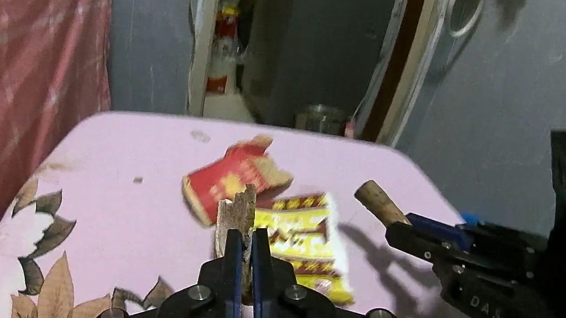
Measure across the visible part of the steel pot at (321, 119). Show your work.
Actual size ≈ 19.9 cm
Edge pixels: (295, 114), (345, 123)
Apparent size = √((345 - 295)² + (123 - 114)²) = 51 px
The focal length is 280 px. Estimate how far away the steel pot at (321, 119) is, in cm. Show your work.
Depth = focal length × actual size / apparent size = 280 × 19.9 / 51 = 109.3 cm
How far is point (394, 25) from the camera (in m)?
1.016
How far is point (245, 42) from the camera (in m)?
1.528
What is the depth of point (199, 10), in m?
0.590
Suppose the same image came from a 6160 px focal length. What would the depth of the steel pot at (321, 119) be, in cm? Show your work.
Depth = focal length × actual size / apparent size = 6160 × 19.9 / 51 = 2403.6 cm
